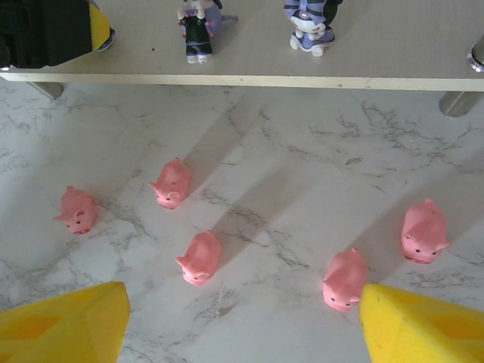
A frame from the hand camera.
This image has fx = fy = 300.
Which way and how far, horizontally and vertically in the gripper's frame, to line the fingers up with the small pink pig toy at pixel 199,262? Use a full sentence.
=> It's 3.9 centimetres left and 9.6 centimetres down in the gripper's frame.
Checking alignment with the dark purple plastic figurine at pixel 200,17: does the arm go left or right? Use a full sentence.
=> Horizontally, the dark purple plastic figurine at pixel 200,17 is offset from the gripper to the left.
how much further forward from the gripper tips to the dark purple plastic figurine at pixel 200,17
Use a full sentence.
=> In the gripper's forward direction, the gap from the tips to the dark purple plastic figurine at pixel 200,17 measures 20.4 centimetres.
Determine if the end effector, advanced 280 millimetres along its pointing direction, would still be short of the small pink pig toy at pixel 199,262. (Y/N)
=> N
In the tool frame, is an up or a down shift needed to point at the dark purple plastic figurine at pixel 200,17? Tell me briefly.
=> Move up.
